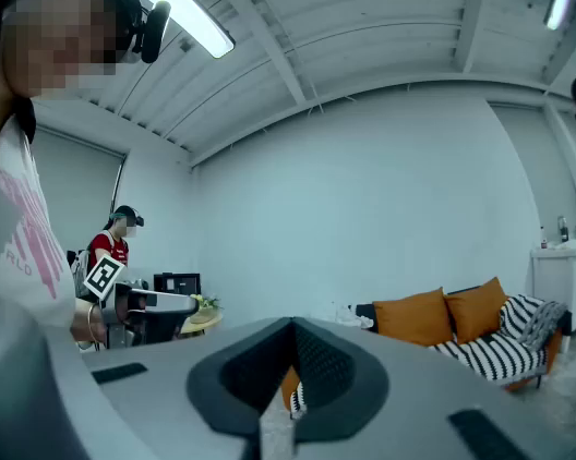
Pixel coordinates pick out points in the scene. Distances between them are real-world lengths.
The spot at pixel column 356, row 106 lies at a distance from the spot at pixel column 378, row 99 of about 0.24 m.
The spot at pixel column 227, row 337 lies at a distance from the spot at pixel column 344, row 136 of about 1.68 m.
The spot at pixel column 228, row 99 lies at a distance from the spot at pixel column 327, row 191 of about 1.44 m.
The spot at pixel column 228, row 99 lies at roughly 1.45 m from the camera.
